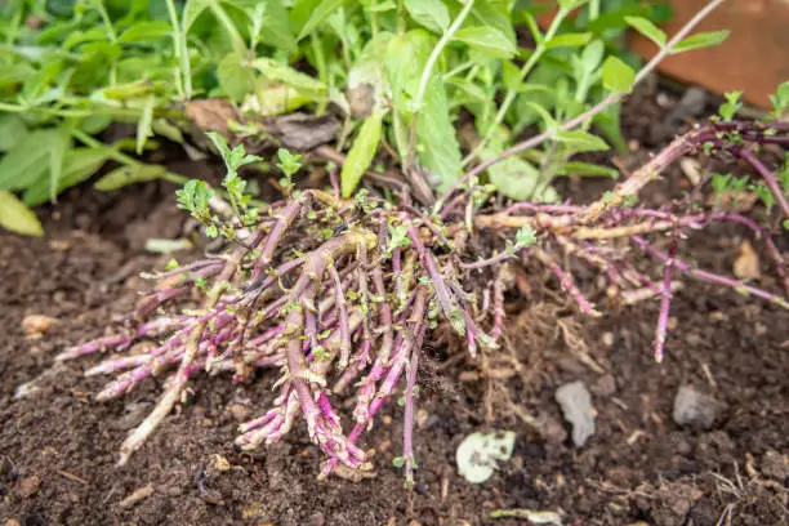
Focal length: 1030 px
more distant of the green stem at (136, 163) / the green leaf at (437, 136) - the green stem
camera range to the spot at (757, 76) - 25 inches
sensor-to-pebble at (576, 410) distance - 20 inches
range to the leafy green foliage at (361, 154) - 18 inches
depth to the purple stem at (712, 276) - 19 inches
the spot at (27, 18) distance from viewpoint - 25 inches
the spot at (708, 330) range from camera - 21 inches
